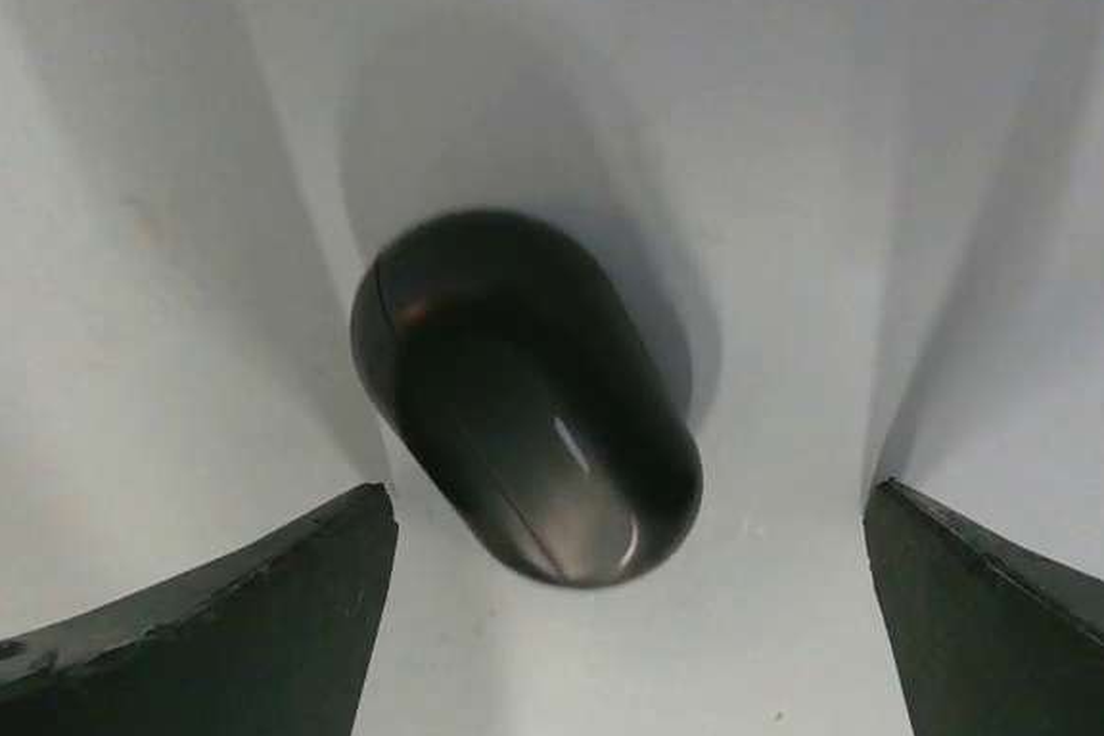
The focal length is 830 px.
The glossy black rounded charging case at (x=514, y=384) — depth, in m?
Depth: 0.114 m.
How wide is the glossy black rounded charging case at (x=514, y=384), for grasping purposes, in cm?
That'd be about 3.7 cm.
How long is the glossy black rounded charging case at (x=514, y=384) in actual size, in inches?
2.4 in.
